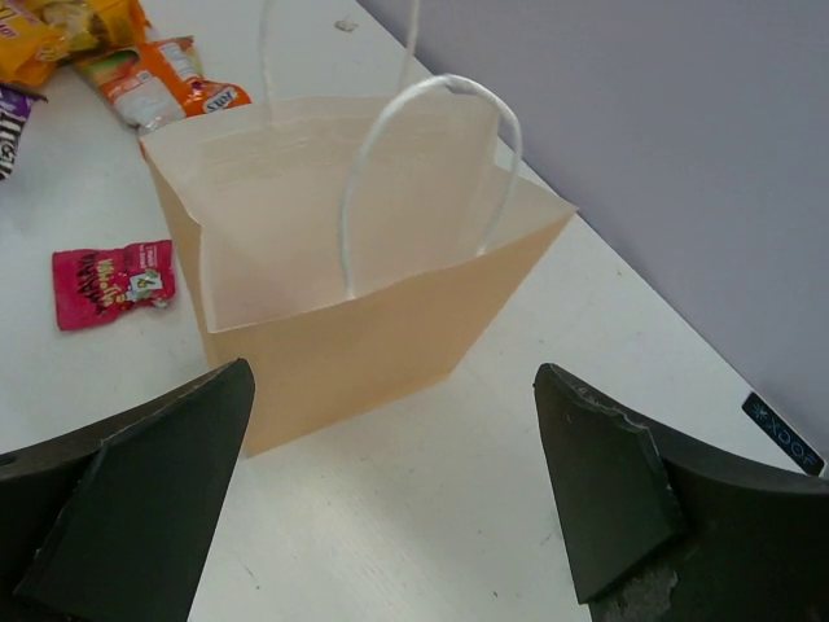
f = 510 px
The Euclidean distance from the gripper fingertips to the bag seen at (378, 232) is 28.0 cm.
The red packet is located 43.7 cm from the end effector's fingertips.
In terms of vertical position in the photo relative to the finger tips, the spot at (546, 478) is further down.
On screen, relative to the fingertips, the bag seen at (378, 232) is higher.
